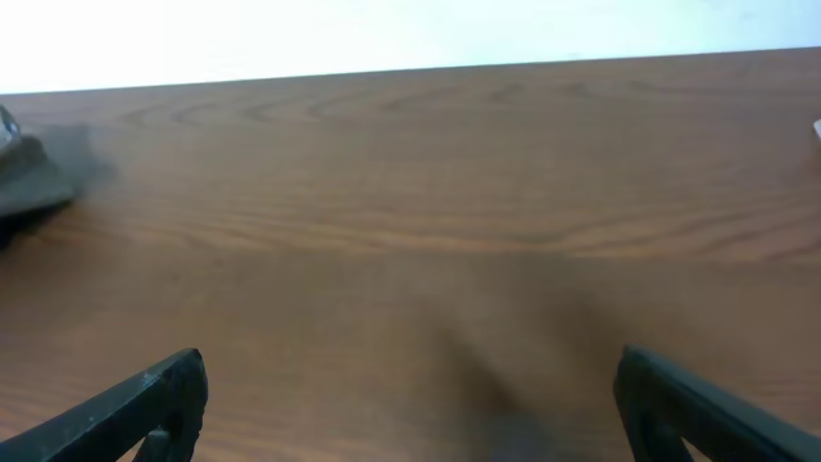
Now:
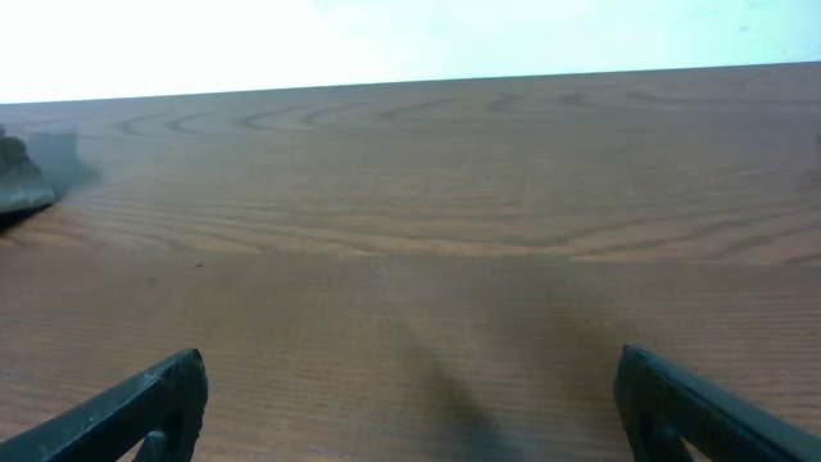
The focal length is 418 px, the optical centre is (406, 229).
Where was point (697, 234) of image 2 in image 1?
[687, 230]
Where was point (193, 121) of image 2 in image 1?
[200, 112]
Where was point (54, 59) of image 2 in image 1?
[59, 49]
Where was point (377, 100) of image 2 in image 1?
[381, 90]
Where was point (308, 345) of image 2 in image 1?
[323, 339]
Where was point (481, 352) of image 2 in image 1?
[482, 345]
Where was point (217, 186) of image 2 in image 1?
[229, 182]
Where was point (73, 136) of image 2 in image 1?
[85, 129]
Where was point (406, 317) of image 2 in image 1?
[412, 312]
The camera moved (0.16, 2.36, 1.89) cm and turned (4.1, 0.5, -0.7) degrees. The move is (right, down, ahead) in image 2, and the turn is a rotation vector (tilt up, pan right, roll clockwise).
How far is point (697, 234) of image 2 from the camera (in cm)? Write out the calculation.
Match in image 1: (687, 230)
Lens distortion: small
With the camera's turn undone = (687, 230) rotated by (-4.1, -0.5, 0.7) degrees = (682, 263)
Parallax in y = 263 - 234 = 29 px
Pixels from centre = 263 - 229 = 34 px
Depth = (focal length * move down - pixels from centre * move ahead) / parallax = (418 * 2.36 - 34 * 1.89) / 29 = (986.48 - 64.26) / 29 = 922.22 / 29 = 31.8 cm
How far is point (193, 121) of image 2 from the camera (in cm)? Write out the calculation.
Match in image 1: (200, 112)
Lens distortion: small
With the camera's turn undone = (200, 112) rotated by (-4.1, -0.5, 0.7) degrees = (200, 141)
Parallax in y = 141 - 121 = 20 px
Pixels from centre = 141 - 229 = -88 px
Depth = (focal length * move down - pixels from centre * move ahead) / parallax = (418 * 2.36 - (-88) * 1.89) / 20 = (986.48 - (-166.32)) / 20 = 1152.8 / 20 = 57.6 cm
